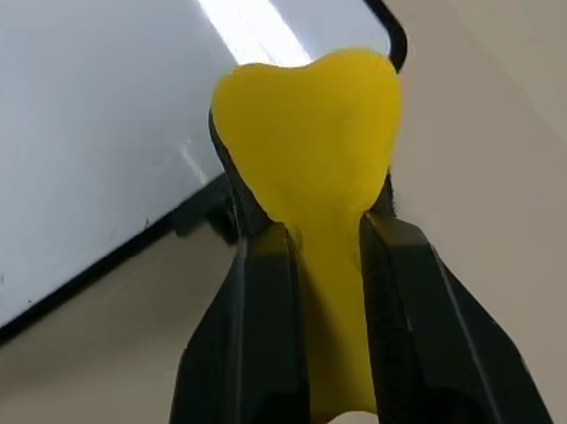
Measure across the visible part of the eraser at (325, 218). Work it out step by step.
Physical size: about 6.1 cm
Opposite edges: (301, 66), (355, 409)
Apparent size = sqrt((355 - 301)^2 + (409 - 66)^2) = 347 px
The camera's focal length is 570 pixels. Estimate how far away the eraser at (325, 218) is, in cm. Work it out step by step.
Distance from the camera = focal length * physical size / apparent size = 570 * 6.1 / 347 = 10.0 cm
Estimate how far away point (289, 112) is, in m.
0.10
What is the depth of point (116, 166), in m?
0.19
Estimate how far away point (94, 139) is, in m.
0.20
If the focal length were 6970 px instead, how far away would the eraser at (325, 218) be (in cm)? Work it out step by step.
Distance from the camera = focal length * physical size / apparent size = 6970 * 6.1 / 347 = 122.5 cm
